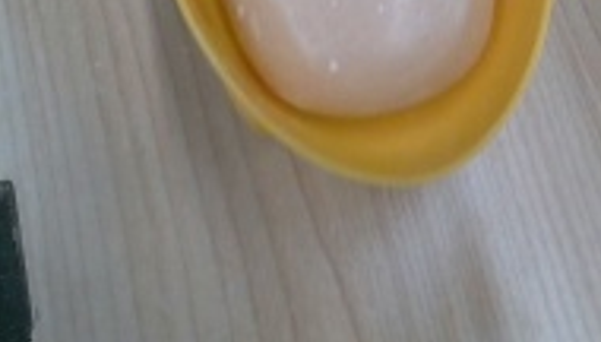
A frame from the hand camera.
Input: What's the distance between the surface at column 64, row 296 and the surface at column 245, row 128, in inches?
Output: 2.5 inches.
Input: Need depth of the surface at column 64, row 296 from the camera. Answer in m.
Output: 0.175 meters.
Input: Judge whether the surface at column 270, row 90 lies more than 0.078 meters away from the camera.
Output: Yes.
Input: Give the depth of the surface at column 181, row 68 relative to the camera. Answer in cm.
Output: 18.3 centimeters.
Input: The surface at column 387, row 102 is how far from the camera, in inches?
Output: 5.8 inches.
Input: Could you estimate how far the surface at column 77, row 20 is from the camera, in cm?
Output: 18.6 centimeters.
